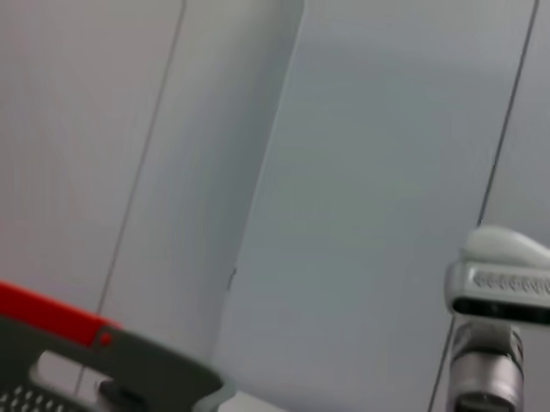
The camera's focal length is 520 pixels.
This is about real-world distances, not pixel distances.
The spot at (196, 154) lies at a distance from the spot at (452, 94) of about 44.9 centimeters.
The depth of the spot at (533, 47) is 85.5 centimeters.
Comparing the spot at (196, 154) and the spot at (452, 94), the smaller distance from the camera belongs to the spot at (196, 154).
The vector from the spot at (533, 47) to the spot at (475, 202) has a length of 26.6 centimeters.
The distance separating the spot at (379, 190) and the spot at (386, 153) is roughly 6.4 centimeters.
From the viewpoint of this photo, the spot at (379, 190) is 89.7 centimeters away.
